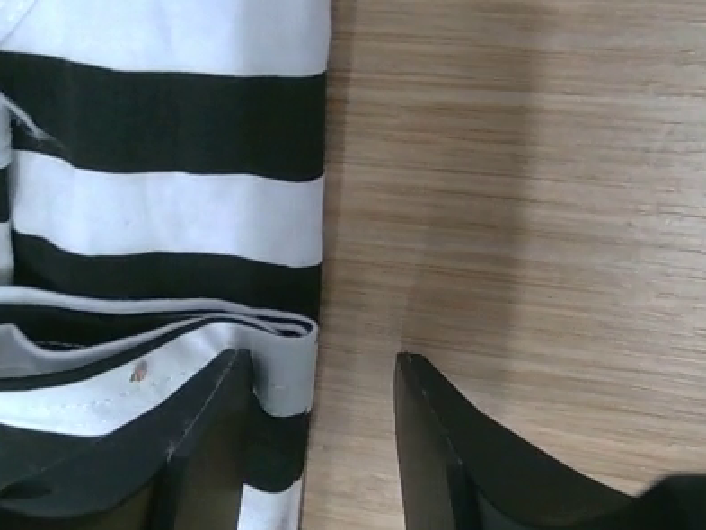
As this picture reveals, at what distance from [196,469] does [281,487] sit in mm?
61

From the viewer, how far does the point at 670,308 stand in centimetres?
13.5

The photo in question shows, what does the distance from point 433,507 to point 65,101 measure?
9.5 cm

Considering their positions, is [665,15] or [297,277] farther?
[297,277]

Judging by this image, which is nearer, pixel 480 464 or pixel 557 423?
pixel 480 464

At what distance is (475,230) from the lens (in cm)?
13.7

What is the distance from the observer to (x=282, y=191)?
0.13m

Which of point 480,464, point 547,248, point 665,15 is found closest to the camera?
point 480,464

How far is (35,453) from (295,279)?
0.07m

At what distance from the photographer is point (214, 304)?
0.458 ft

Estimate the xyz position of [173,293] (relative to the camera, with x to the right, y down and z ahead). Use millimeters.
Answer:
(-36, 6, 141)

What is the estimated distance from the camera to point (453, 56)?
125 mm

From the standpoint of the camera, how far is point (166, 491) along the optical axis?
0.268 ft

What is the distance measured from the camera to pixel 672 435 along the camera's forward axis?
14.5 centimetres

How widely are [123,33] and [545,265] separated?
3.46 inches

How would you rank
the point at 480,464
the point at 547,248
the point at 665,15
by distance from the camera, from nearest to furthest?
the point at 480,464, the point at 665,15, the point at 547,248

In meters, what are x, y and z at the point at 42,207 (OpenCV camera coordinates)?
(-0.061, -0.011, 0.137)

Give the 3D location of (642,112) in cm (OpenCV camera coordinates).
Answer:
(4.9, -2.6, 12.2)

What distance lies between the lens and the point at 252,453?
14.9 cm

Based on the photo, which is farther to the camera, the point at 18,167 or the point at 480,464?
the point at 18,167

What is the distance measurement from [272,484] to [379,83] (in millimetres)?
87

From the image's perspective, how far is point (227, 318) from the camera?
138 mm
